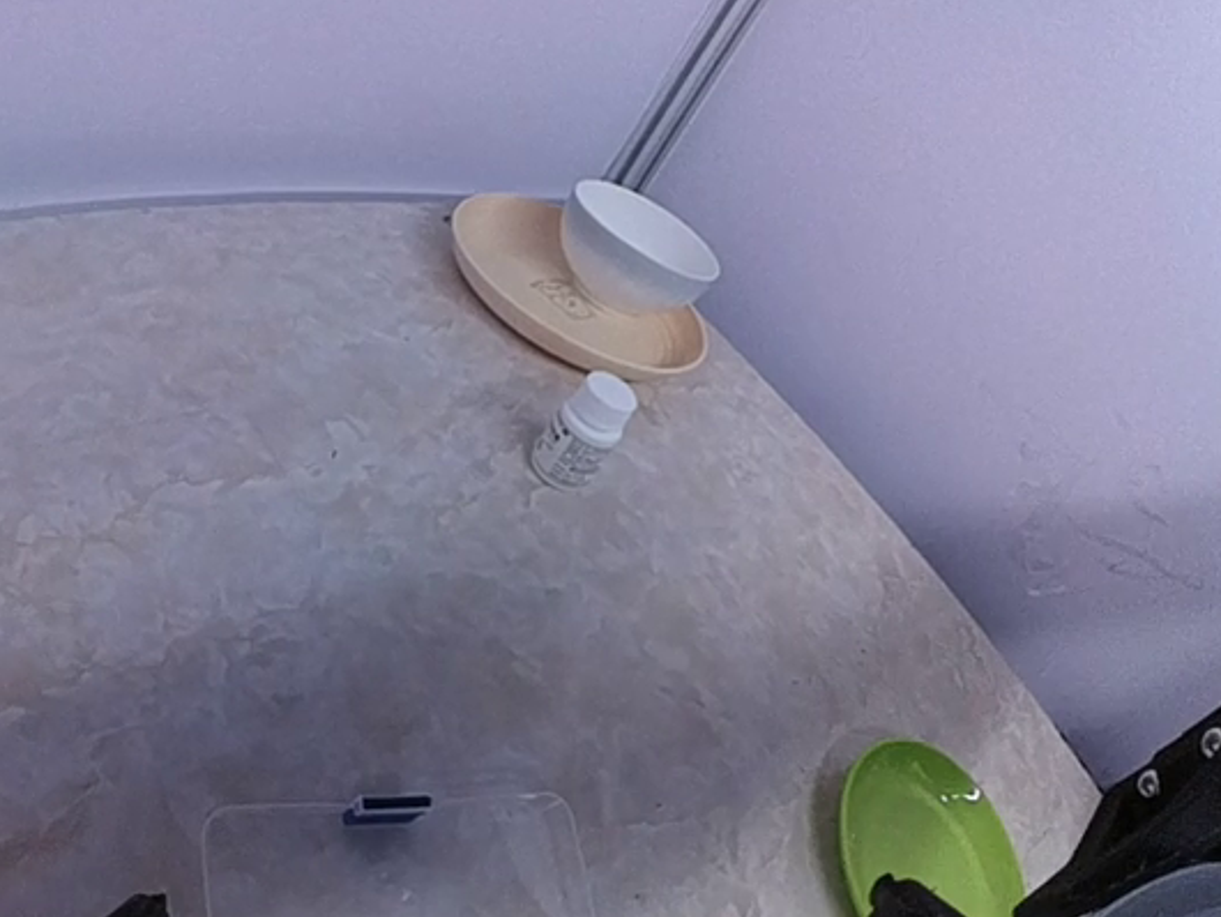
[request] How far from the camera would you say the white bowl is? Measure in m. Roughly is fine. Number only.
[reply] 0.51
[request] Measure the width of the white bowl from the image. Measure in m. Roughly is fine. Number only.
[reply] 0.11
[request] i need the depth for the tan dish
Measure in m. Roughly is fine. Number only.
[reply] 0.55
